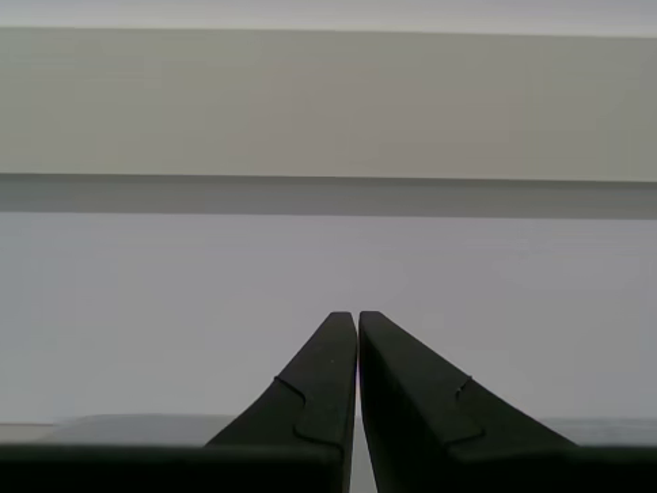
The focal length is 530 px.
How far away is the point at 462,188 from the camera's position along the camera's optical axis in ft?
1.61

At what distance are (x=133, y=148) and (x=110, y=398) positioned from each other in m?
0.34

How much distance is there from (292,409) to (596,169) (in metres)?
0.36

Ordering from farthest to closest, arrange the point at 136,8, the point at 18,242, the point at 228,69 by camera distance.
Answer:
the point at 18,242
the point at 136,8
the point at 228,69

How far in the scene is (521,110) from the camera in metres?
0.34

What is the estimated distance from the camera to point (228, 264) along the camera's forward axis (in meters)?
0.50

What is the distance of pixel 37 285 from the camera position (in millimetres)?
497

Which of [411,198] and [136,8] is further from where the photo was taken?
[411,198]

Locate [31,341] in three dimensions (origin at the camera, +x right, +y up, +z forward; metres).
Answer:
(-0.299, -0.096, 0.519)

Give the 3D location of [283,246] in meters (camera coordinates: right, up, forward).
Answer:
(-0.043, 0.000, 0.499)

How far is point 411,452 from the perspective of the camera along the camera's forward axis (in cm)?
6.9

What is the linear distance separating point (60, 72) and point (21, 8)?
14.9 centimetres

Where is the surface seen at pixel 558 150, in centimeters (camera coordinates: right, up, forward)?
(15.0, 6.3, 35.5)

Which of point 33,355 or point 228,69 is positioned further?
point 33,355

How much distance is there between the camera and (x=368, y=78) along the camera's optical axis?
30.9cm

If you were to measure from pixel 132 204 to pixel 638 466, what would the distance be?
1.589 feet

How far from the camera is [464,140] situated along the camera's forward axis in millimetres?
345

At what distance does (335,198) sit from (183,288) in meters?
0.17

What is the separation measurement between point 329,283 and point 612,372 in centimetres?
32.3

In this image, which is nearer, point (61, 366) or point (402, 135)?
point (402, 135)

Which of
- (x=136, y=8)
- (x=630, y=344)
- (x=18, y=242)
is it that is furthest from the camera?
(x=630, y=344)

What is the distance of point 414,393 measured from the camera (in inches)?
2.74

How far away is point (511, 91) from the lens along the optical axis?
33.0 centimetres
